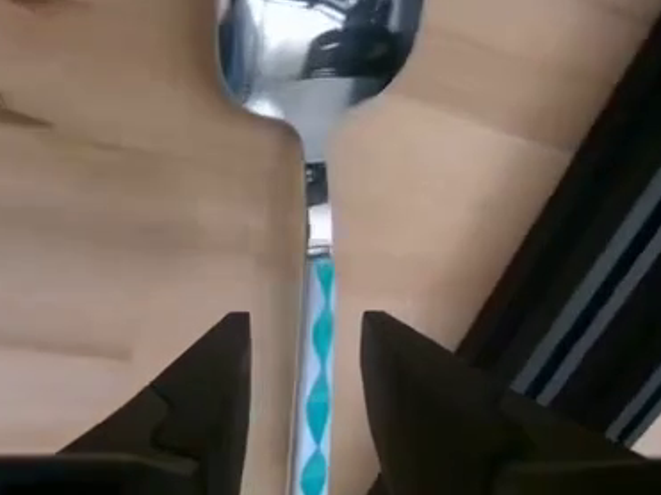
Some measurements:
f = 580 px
the black rail at (620,250) observed depth (centimeters):
15.9
depth at the spot at (122,364) (centimeters):
13.2
the spot at (462,143) or the silver spoon at (316,34) nearer camera:
silver spoon at (316,34)
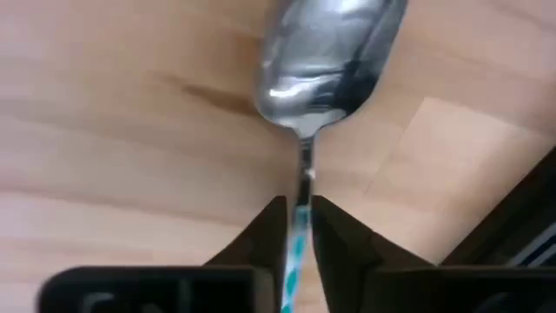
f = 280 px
the bowl at (326,52) observed depth (centimeters):
8.1
depth at the spot at (208,22) (centimeters):
7.9
the spot at (529,174) or the spot at (373,76) nearer camera:
spot at (373,76)
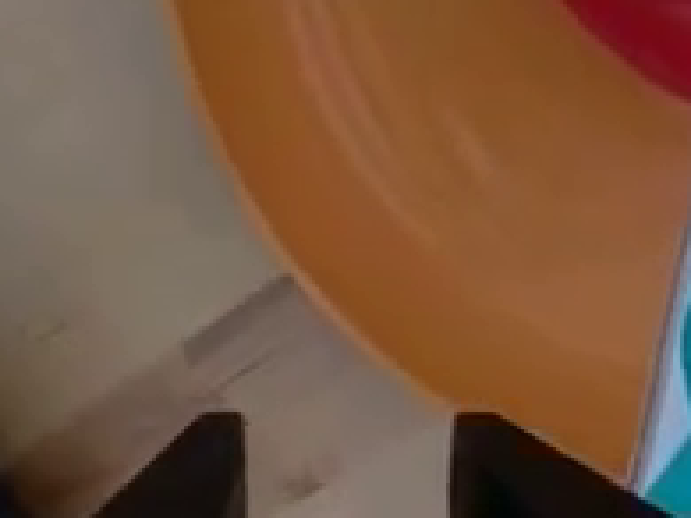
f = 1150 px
the spot at (139,516) observed depth (centimeters):
8.1
depth at the spot at (246,381) (centimeters):
26.3
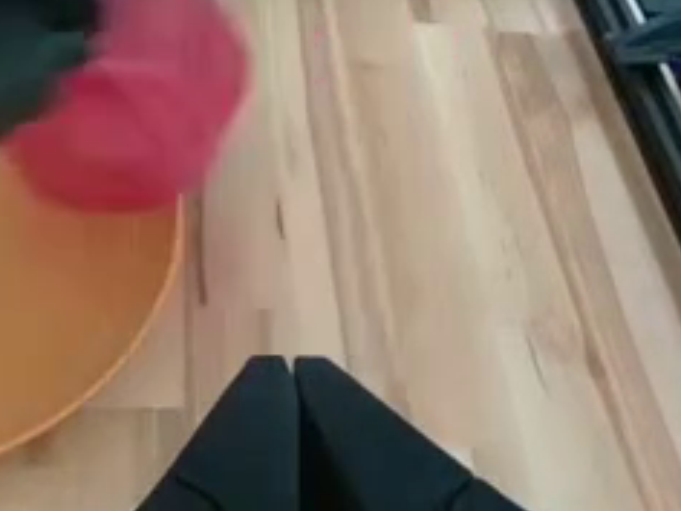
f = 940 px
the spot at (474,154) observed depth (centimeters):
51.1
depth at the spot at (53,281) (centimeters):
40.3
